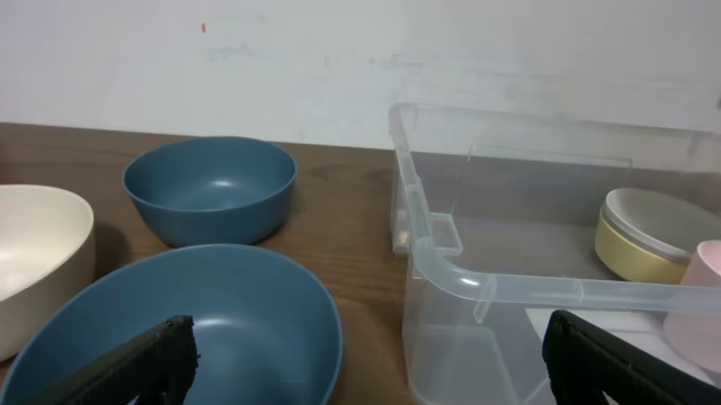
> Am I right that the spot at (x=693, y=248) is closer to the camera than the spot at (x=77, y=325), or not?
no
> Which lies at the greater depth: the spot at (x=55, y=123) or the spot at (x=310, y=183)?
spot at (x=55, y=123)
> What's the distance from my viewpoint to the spot at (x=154, y=143) in inches? No need to be exact. Leave out the unit.
22
> What depth would a depth sensor at the camera report for the spot at (x=401, y=263) in inches? No need to be exact. Leave out the unit.
15
> Find the distance between the spot at (x=524, y=296) and the camera. (Unit: inches) No need to be exact. Leave out the unit.
6
